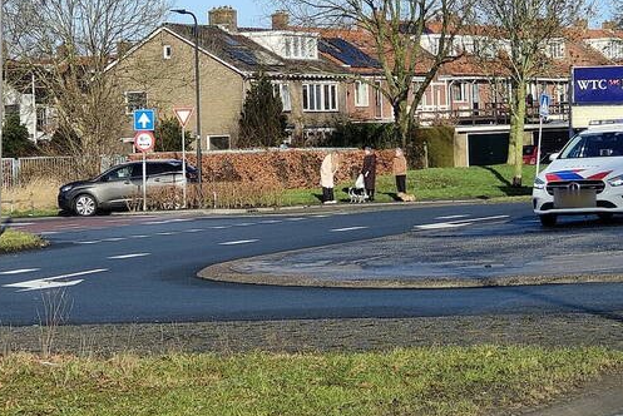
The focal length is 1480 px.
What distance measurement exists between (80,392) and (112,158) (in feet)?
144

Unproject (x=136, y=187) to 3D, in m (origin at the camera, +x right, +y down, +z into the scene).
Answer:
(-5.31, -0.62, 44.81)

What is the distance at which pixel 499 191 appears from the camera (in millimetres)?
47513

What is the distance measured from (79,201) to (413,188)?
437 inches

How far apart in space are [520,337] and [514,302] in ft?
10.0

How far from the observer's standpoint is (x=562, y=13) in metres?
61.9

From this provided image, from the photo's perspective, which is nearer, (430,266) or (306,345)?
(306,345)

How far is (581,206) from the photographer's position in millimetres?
24773

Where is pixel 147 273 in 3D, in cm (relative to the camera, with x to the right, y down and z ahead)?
(-223, 89, 2016)

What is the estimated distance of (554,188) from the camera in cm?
2492

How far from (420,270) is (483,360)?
8.70 m

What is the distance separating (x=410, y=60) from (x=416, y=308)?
150 ft

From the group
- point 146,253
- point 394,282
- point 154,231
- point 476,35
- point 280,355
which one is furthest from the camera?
point 476,35

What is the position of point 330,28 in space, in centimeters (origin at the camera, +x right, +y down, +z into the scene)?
(76, -727, 5977)

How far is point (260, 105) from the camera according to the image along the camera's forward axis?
239 ft

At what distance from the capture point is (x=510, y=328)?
473 inches

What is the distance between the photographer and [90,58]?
218ft

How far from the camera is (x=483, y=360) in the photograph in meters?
9.98

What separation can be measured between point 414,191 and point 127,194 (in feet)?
31.0

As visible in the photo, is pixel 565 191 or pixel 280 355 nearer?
pixel 280 355

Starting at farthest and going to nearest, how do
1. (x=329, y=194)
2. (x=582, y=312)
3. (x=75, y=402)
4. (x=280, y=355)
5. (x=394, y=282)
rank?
1. (x=329, y=194)
2. (x=394, y=282)
3. (x=582, y=312)
4. (x=280, y=355)
5. (x=75, y=402)

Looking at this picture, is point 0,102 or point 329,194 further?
point 329,194

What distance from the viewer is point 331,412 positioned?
837 centimetres
